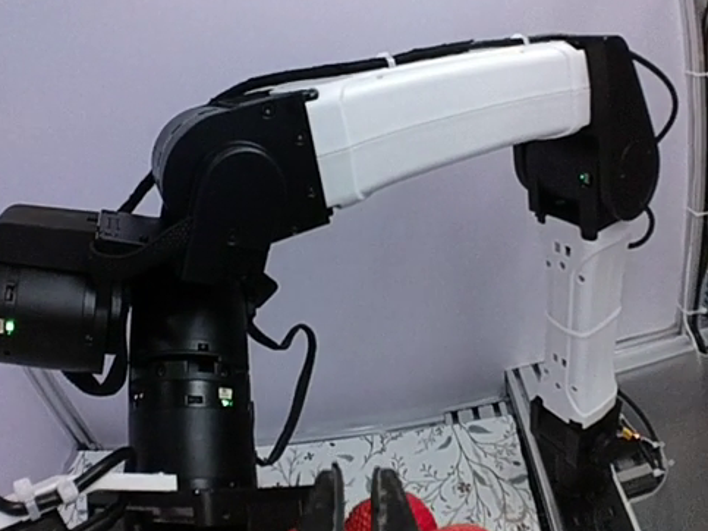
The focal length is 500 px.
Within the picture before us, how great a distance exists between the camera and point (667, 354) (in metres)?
0.613

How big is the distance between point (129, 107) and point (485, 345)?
554 mm

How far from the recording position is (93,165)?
56.6cm

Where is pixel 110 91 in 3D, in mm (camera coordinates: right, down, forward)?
(-291, -203, 522)

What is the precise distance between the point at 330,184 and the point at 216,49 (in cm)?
38.4

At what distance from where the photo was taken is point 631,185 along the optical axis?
0.933ft

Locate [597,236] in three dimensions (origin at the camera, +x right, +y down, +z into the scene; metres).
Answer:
(0.163, -0.018, 0.308)

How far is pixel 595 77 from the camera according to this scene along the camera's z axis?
25.2 cm

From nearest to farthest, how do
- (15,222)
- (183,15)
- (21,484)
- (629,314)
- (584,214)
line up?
(21,484) → (15,222) → (584,214) → (183,15) → (629,314)

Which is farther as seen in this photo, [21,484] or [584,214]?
[584,214]

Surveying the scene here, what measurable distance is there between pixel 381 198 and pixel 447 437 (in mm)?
317

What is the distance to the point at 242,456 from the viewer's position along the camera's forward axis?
0.194 m

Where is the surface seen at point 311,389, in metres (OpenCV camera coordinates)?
(-0.062, 0.181, 0.713)

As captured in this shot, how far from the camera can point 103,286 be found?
0.187 metres

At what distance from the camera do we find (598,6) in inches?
17.97

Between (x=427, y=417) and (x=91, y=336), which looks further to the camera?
(x=427, y=417)

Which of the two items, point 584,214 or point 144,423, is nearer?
point 144,423

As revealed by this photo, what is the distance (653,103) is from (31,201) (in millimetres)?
817

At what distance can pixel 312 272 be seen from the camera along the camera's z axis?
623mm

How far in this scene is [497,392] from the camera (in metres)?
0.712

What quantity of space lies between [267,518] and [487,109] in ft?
0.683

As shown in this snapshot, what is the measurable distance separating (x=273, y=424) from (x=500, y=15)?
64.9 centimetres

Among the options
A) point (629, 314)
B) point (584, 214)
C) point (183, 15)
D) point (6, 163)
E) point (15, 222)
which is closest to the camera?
point (15, 222)
